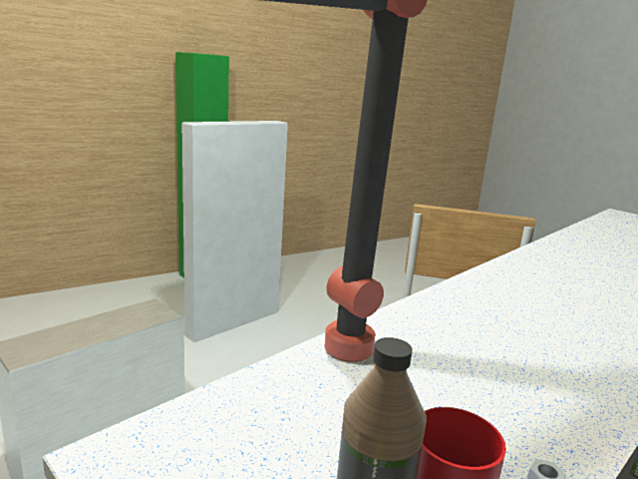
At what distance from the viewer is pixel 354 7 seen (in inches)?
23.30

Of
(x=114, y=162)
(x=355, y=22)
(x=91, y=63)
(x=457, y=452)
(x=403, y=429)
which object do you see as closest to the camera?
(x=403, y=429)

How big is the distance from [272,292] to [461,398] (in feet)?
6.824

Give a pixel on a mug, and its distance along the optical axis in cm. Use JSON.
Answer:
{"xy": [460, 446], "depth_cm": 53.9}

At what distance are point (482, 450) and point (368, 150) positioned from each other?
38.1 centimetres

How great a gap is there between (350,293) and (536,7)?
4136mm

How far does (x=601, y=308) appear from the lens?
0.994 meters

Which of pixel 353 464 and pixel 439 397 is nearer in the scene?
pixel 353 464

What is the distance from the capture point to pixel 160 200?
3.018 m

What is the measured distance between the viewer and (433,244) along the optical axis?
6.017ft

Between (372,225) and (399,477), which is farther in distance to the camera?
(372,225)

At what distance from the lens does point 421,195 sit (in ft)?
13.836

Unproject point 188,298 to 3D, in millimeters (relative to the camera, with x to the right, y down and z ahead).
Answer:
(-617, 281, 2378)

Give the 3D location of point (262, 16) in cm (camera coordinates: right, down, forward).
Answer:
(-33.9, -133.9, 301.6)

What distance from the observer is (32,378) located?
1.372m

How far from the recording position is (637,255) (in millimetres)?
1339

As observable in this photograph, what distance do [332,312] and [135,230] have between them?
1.272m

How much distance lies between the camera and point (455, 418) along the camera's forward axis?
53.2 cm
